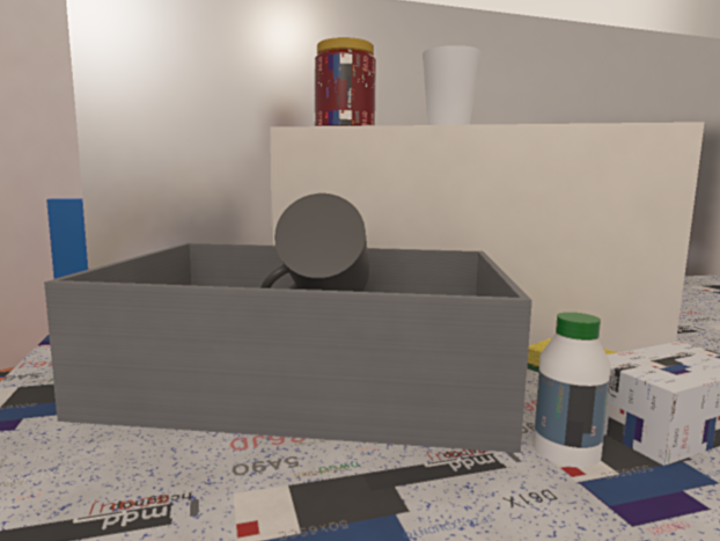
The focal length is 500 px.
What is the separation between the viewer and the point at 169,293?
393 millimetres

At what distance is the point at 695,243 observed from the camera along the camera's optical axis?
1350 millimetres

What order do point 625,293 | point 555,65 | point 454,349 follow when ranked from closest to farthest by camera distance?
1. point 454,349
2. point 625,293
3. point 555,65

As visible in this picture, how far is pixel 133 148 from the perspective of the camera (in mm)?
922

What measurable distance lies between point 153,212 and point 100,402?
23.76 inches

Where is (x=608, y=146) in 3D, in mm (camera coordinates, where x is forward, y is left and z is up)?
(577, -284, 142)

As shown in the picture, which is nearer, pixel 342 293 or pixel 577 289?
pixel 342 293

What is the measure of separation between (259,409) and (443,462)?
5.84 inches

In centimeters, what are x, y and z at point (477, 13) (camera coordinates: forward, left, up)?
(106.5, -24.9, 54.4)

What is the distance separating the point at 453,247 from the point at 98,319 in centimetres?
40.8

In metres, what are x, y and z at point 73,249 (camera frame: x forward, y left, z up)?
(2.064, 1.178, 0.086)

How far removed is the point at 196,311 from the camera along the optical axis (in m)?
0.393

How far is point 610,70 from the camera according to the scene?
1.183m

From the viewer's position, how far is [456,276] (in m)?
0.622

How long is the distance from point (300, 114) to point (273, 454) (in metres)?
0.766

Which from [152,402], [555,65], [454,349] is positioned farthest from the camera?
[555,65]

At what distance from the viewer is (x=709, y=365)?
0.414 metres

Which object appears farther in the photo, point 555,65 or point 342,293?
point 555,65

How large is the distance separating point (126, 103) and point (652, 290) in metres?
0.887

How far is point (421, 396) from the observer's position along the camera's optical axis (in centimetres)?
38.6

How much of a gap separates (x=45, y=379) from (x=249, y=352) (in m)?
0.264

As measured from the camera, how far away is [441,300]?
0.372m
